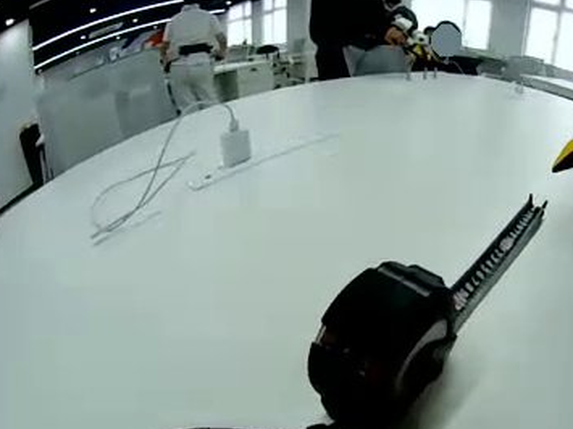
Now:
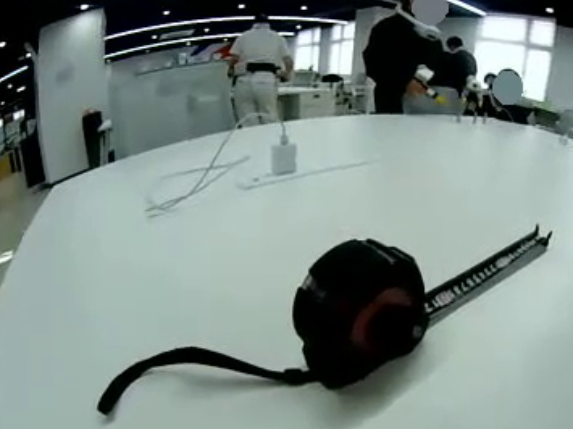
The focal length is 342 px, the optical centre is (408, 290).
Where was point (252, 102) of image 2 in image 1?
[189, 86]
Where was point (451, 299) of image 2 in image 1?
[465, 299]
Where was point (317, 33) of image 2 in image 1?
[248, 6]
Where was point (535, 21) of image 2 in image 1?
out of view
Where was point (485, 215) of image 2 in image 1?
[467, 185]
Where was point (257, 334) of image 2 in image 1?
[257, 383]
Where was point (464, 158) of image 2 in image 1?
[426, 120]
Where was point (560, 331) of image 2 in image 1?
out of view
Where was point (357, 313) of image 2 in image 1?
[398, 369]
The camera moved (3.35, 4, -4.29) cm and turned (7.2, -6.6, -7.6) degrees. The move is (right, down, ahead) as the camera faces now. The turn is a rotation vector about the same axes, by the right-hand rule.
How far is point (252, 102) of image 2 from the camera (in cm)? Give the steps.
In image 1: (189, 86)
Lens distortion: too large to triangulate
Estimated depth ≈ 218.1 cm
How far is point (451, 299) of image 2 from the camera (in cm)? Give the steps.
In image 1: (465, 299)
Lens distortion: small
With the camera's turn undone = (465, 299) rotated by (-7.2, 6.6, 7.6) degrees = (503, 354)
Disparity in y = 354 − 299 = 55 px
Pixels from centre = 354 − 290 = 64 px
Depth = (focal length × move down − pixels from centre × move ahead) ÷ disparity = (342 × 4 − 64 × (-4.29)) ÷ 55 = (1368 − (-274.56)) ÷ 55 = 1642.56 ÷ 55 = 29.9 cm
